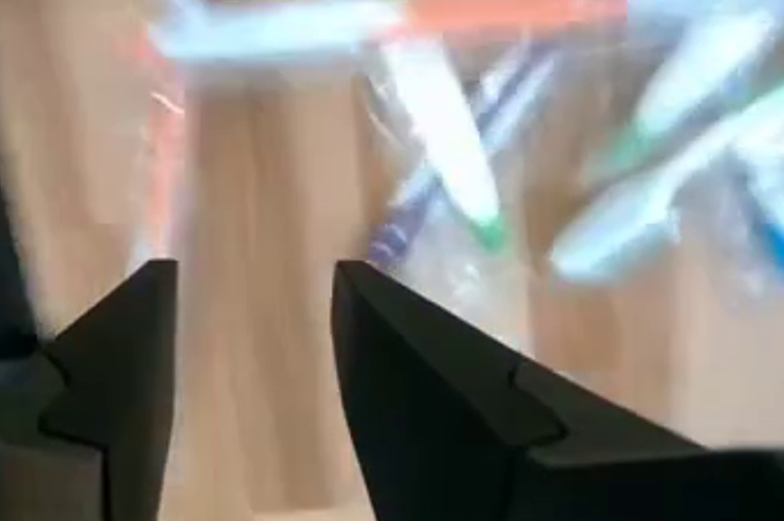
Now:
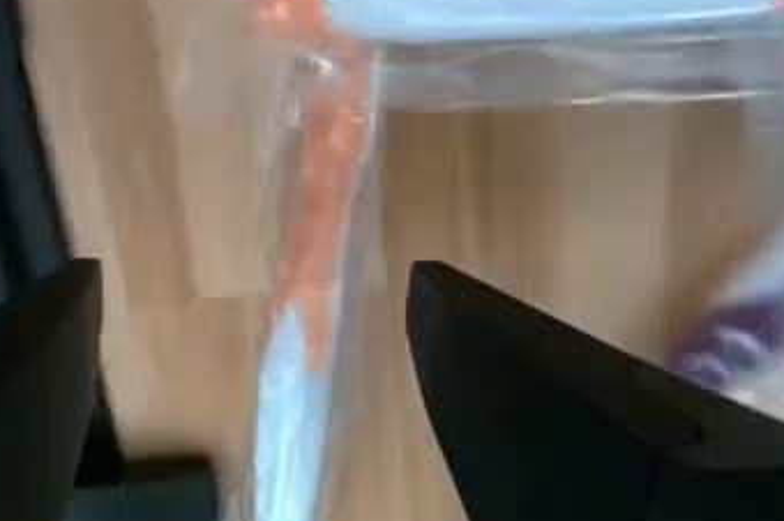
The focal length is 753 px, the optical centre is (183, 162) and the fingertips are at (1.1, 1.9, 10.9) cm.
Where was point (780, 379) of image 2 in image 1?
[417, 255]
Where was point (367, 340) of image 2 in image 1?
[198, 248]
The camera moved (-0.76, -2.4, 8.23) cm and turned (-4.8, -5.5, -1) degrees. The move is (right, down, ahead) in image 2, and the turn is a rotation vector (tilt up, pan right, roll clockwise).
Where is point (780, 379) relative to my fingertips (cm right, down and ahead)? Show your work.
Same point in image 1: (417, 255)
Lens distortion: small
Corrected for the turn = (417, 255) rotated by (4.8, 5.5, 1) degrees = (496, 198)
Parallax in x = 496 - 780 = -284 px
Pixels from centre = 496 - 183 = 313 px
Depth = (focal length * move right - pixels from centre * move ahead) / parallax = (753 * (-0.76) - 313 * 8.23) / (-284) = (-572.28 - 2575.99) / (-284) = -3148.27 / (-284) = 11.1 cm
Right of the camera = (x - centre x) * depth / focal length = (780 - 183) * 11.1 / 753 = 8.8 cm
Down from the camera = (y - centre y) * depth / focal length = (379 - 162) * 11.1 / 753 = 3.2 cm
Offset = (right, down, depth) - fingertips = (8.8, 3.2, 11.1) - (1.1, 1.9, 10.9) = (7.7, 1.3, 0.2) cm
Between the fingers? no
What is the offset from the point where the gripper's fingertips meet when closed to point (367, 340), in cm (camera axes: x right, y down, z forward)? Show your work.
Same point in image 1: (198, 248)
Lens distortion: small
Corrected for the turn = (198, 248) rotated by (4.8, 5.5, 1) degrees = (269, 186)
Parallax in y = 186 - 340 = -154 px
Pixels from centre = 186 - 162 = 24 px
Depth = (focal length * move down - pixels from centre * move ahead) / parallax = (753 * (-2.4) - 24 * 8.23) / (-154) = (-1807.2 - 197.52) / (-154) = -2004.72 / (-154) = 13.0 cm
Right of the camera = (x - centre x) * depth / focal length = (367 - 183) * 13.0 / 753 = 3.2 cm
Down from the camera = (y - centre y) * depth / focal length = (340 - 162) * 13.0 / 753 = 3.1 cm
Offset = (right, down, depth) - fingertips = (3.2, 3.1, 13.0) - (1.1, 1.9, 10.9) = (2.1, 1.2, 2.1) cm
Between the fingers? no
